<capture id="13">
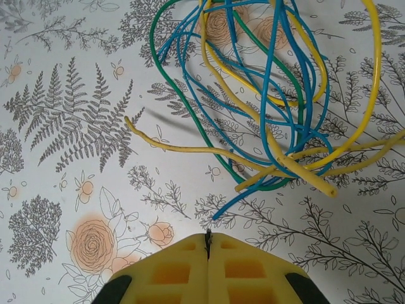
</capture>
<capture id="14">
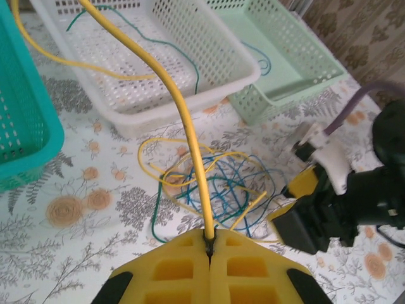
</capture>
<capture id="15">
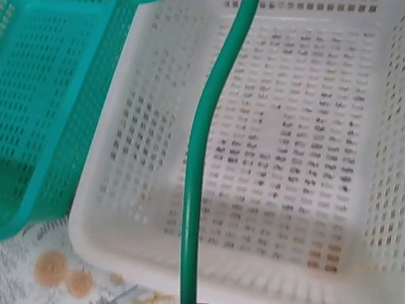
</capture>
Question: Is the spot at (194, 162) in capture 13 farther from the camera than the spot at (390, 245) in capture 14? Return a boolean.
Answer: false

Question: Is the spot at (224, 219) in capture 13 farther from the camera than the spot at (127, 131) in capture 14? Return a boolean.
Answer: false

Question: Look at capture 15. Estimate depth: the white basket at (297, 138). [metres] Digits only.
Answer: 0.398

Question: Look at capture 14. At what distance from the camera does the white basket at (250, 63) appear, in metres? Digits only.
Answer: 0.397

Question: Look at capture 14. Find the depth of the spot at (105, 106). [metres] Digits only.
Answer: 0.273

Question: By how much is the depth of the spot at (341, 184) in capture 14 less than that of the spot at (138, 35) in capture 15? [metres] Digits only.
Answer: 0.108

